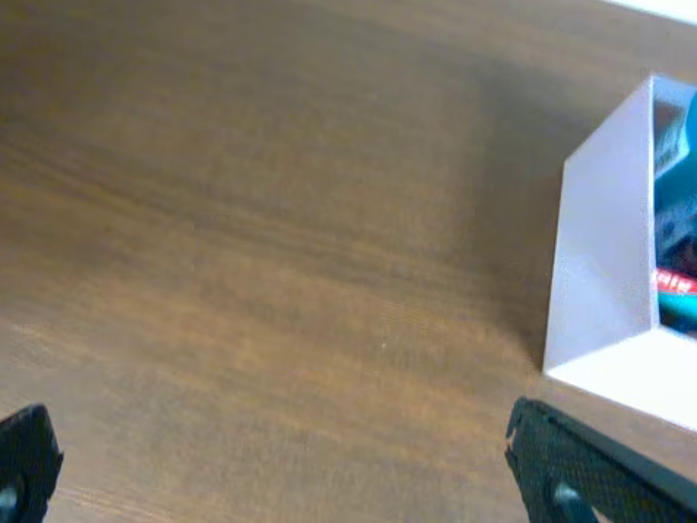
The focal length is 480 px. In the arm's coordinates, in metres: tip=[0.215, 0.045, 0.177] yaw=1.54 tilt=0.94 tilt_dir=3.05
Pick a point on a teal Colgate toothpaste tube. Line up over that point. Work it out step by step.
Teal Colgate toothpaste tube: pixel (691, 298)
Going straight down, the gripper lands at: (255, 479)
Error right in the image ≈ 0.284 m
Error up in the image ≈ 0.112 m
Image right, in the arm's axes = (cos(yaw), sin(yaw)) = (cos(1.54), sin(1.54)) = (0.031, 1.000)
Image up, in the arm's axes = (-sin(yaw), cos(yaw)) = (-1.000, 0.031)
Move = error right · image right + error up · image up = 0.284 · (0.031, 1.000) + 0.112 · (-1.000, 0.031) = (-0.103, 0.287) m
Goal = tip + move = (0.215, 0.045) + (-0.103, 0.287) = (0.112, 0.332) m
Length of the move = √((-0.103)² + 0.287²) = 0.305 m
Already lined up (within 0.02 m)? 0.305 ≥ 0.02, so no
